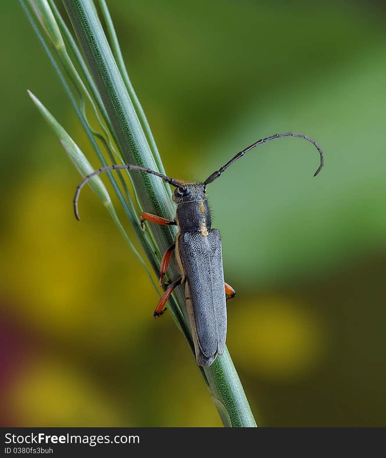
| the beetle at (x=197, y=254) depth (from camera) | 3.3 centimetres |
